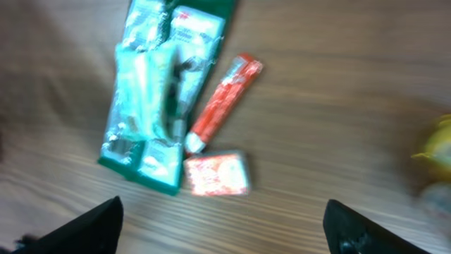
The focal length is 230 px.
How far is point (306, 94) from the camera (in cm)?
26.9
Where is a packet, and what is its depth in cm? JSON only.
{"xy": [244, 70], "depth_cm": 27.1}
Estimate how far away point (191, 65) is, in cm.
28.7
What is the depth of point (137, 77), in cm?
28.2
